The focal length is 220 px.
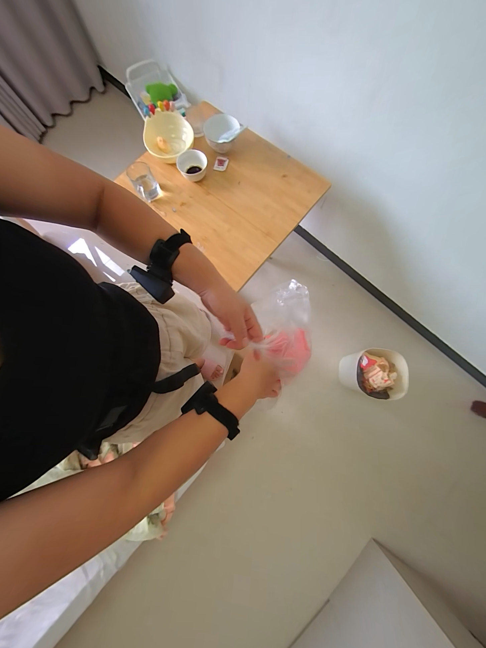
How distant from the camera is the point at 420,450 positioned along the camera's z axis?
3.697 feet

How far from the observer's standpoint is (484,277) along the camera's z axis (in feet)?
3.19

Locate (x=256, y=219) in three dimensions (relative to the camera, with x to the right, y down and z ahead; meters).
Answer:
(0.053, -0.397, 0.833)

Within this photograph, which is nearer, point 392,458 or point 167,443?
point 167,443

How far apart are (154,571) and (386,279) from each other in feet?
7.88

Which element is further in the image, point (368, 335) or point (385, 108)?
point (368, 335)

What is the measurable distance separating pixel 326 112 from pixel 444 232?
2.399 ft

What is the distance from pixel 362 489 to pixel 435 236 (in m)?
1.36

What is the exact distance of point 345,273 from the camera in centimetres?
138.6

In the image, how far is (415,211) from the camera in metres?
1.02

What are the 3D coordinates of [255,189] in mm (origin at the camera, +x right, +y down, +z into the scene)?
(50, -526, 858)

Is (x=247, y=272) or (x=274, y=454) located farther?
(x=274, y=454)

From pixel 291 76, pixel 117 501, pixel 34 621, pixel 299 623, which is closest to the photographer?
pixel 117 501

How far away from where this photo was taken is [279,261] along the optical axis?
4.593 feet

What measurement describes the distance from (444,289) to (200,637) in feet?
7.67

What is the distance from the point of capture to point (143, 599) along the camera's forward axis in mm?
1382

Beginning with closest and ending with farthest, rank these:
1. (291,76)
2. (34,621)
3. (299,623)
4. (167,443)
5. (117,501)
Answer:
(117,501), (167,443), (34,621), (291,76), (299,623)

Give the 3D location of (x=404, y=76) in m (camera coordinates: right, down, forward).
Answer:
(0.482, -0.738, 0.657)

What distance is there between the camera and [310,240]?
143.9 centimetres

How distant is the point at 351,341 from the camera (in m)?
1.29

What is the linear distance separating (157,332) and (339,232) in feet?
4.21

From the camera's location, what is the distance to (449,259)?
102.6 centimetres

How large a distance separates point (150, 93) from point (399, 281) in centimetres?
165.5
